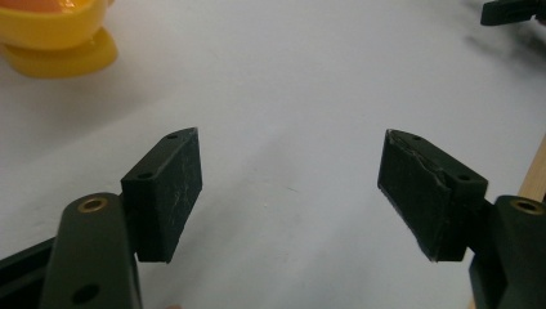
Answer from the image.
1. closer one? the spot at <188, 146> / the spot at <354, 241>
The spot at <188, 146>
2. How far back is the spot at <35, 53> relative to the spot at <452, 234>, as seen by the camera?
About 2.5 inches
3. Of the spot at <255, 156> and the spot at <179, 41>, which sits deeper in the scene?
The spot at <179, 41>
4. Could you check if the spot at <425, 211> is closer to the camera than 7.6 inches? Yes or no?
Yes
